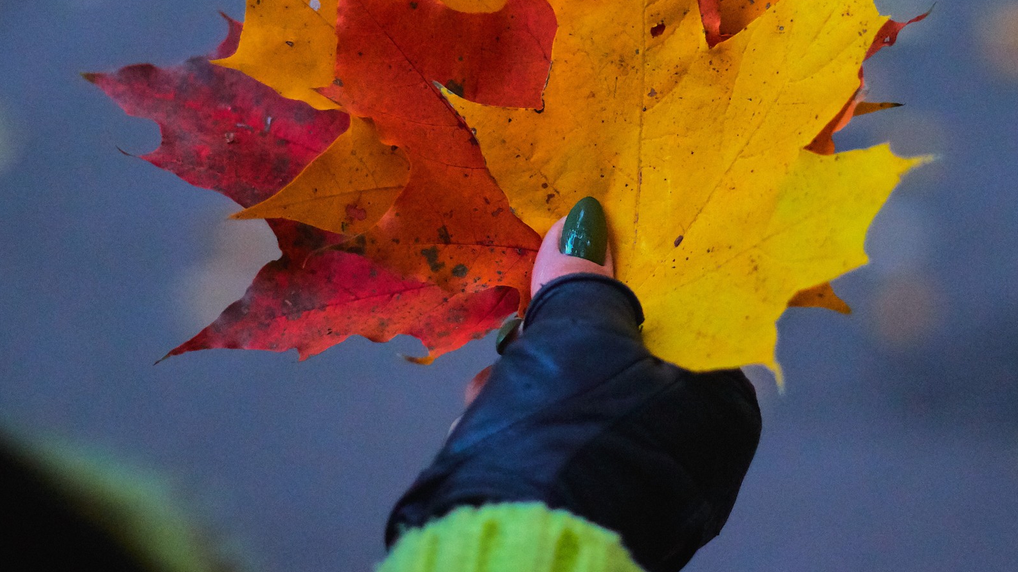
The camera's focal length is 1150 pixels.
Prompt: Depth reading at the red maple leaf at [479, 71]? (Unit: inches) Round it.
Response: 13 inches

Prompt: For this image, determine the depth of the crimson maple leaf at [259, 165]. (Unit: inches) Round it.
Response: 14 inches

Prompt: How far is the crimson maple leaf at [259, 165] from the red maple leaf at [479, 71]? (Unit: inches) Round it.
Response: 3 inches

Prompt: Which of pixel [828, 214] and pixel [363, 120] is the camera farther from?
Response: Pixel [363, 120]

